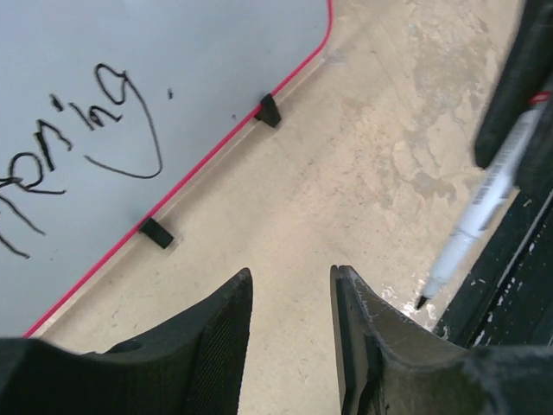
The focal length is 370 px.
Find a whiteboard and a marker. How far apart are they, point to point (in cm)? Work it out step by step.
Whiteboard: at (102, 90), depth ≈ 21.3 cm
Marker: at (496, 188), depth ≈ 12.2 cm
Gap in the image plane ≈ 19.4 cm
Depth gap = 21.3 − 12.2 = 9.1 cm
Straight-line distance = √(gap in the image plane² + depth gap²) = √(19.4² + 9.1²) = 21.4 cm
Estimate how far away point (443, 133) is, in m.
0.39
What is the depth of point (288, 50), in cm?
33.0
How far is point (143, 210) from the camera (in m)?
0.29
